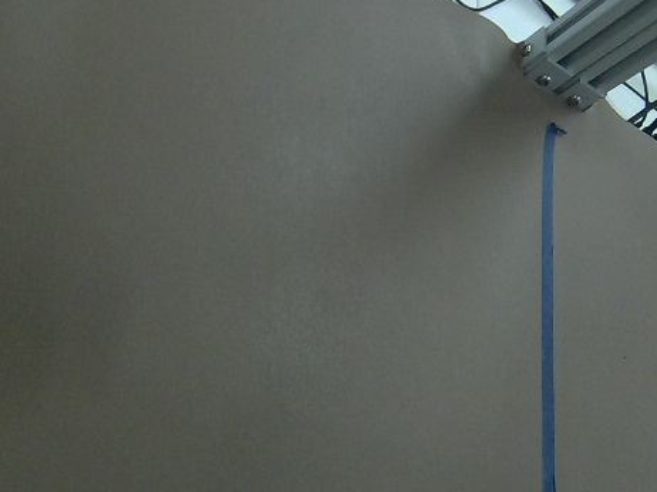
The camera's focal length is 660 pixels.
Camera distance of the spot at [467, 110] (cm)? 43.7 cm
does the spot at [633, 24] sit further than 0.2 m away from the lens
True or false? True
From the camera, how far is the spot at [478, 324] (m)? 0.375 m
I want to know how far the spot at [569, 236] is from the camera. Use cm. 44.7 cm
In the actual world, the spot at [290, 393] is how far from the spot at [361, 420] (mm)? 39 mm
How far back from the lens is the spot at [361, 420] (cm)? 31.4 cm
